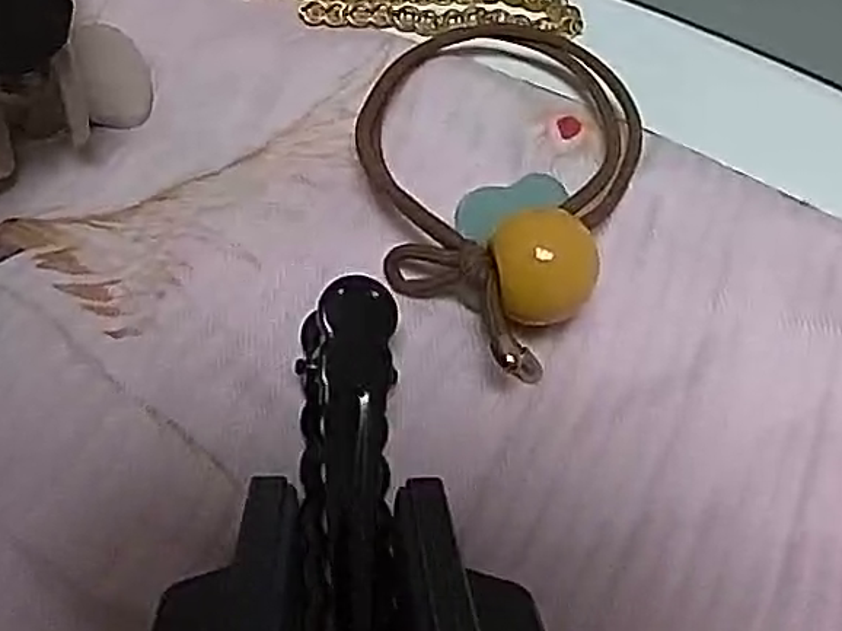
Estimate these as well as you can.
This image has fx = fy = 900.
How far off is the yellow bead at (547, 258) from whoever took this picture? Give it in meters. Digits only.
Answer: 0.130
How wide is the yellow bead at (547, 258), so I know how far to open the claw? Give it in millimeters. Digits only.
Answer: 16
